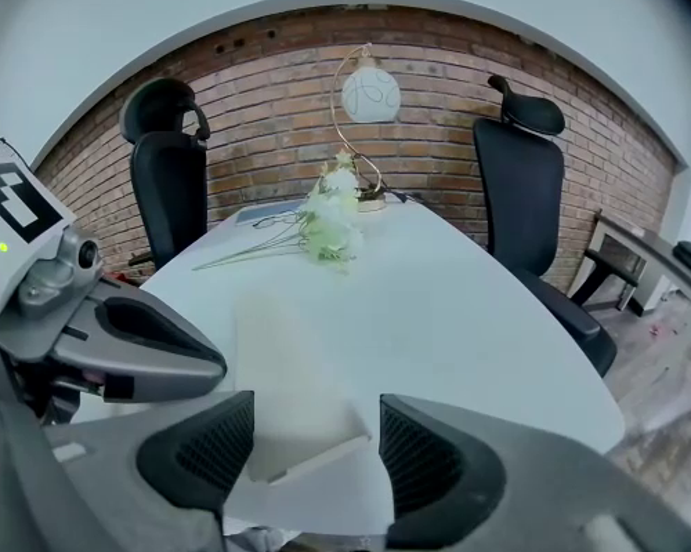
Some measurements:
Need depth of the case at (295, 385) from the camera.
13.7 cm
Is the surface at (398, 199) located more distant from the camera compared to the surface at (476, 377)?
yes
Compute the depth of the surface at (336, 489) in camera coordinates.
8.0 cm
Please tell me the depth of the surface at (402, 229) as seen from the camera.
40.8 cm
Judging by depth only, is the surface at (173, 236) nearer to the viewer than the surface at (261, 116)?
yes
What's the depth of the surface at (169, 291) in this frame?
25.0 cm
